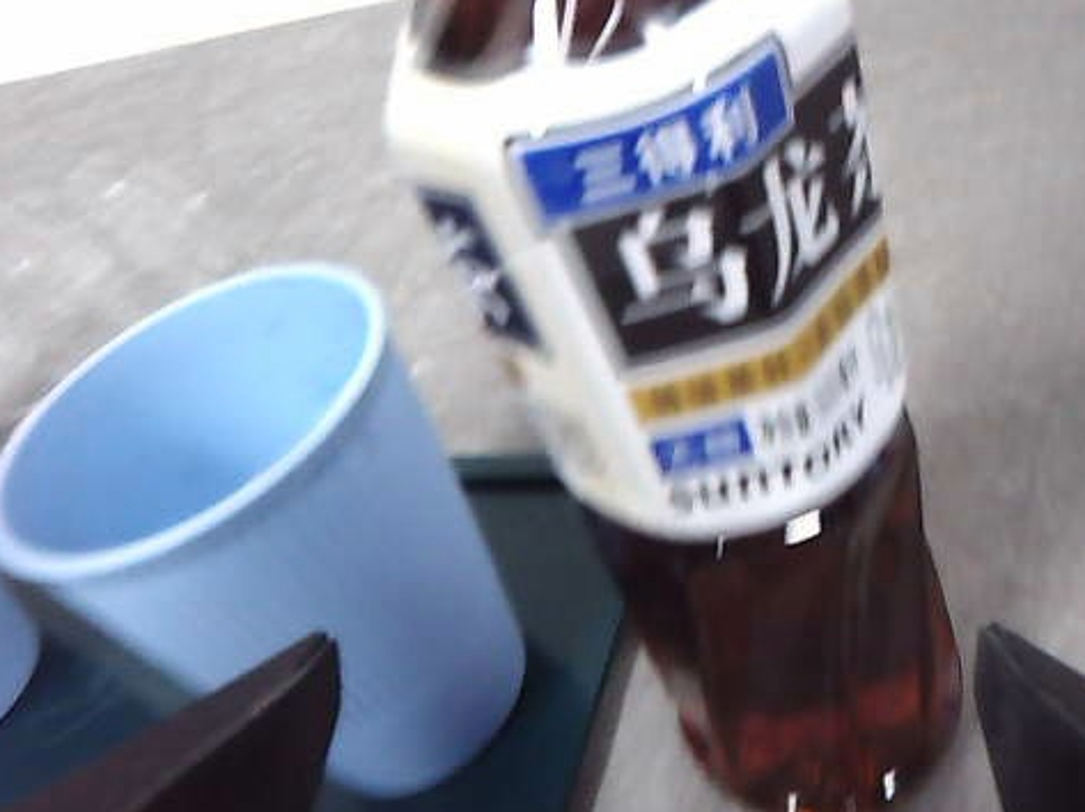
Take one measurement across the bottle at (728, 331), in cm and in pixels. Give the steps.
Physical size ≈ 5.6 cm
Edges: (508, 369), (890, 305)
Size in pixels = √((890 - 508)² + (369 - 305)²) = 387 px
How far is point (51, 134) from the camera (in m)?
0.689
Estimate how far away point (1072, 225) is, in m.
0.339
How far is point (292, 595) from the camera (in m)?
0.187
